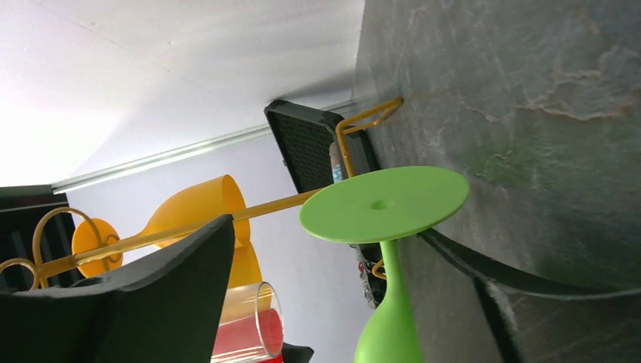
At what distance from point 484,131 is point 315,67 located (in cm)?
45.8

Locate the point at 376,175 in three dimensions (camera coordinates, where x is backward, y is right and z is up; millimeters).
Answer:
(-161, 29, 3)

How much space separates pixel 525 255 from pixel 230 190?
0.315 meters

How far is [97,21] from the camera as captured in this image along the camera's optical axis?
0.889ft

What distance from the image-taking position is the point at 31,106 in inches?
16.36

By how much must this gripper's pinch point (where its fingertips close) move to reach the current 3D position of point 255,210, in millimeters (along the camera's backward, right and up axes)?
(-160, -59, -10)

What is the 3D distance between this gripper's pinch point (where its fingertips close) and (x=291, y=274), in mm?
890

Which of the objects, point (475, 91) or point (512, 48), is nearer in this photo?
point (512, 48)

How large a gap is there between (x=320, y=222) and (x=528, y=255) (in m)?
0.073

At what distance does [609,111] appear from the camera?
0.207ft

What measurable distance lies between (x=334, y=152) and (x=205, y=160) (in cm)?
57.5

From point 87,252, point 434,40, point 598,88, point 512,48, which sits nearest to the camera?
point 598,88

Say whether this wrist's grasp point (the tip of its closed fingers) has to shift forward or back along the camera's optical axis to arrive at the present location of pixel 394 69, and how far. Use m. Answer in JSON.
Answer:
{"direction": "forward", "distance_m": 0.081}

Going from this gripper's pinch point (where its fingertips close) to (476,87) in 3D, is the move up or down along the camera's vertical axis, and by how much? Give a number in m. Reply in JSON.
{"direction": "up", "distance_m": 0.050}

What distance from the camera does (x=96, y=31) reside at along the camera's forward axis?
28.5cm

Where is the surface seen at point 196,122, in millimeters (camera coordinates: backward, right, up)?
(-717, -270, 133)

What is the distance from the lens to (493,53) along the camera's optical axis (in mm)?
99

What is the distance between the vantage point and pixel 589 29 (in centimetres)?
6.3

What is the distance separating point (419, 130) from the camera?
204 mm

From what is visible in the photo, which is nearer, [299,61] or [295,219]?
[299,61]

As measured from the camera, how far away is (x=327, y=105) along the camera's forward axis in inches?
35.36

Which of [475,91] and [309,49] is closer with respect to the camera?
[475,91]

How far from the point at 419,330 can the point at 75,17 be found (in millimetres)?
326

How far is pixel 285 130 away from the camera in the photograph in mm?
727

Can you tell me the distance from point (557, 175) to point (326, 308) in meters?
0.993

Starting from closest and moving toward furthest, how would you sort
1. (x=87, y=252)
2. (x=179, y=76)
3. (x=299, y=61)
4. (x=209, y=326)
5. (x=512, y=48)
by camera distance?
(x=512, y=48), (x=209, y=326), (x=87, y=252), (x=179, y=76), (x=299, y=61)

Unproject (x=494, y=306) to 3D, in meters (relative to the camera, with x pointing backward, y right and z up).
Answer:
(-0.065, 0.035, -0.025)
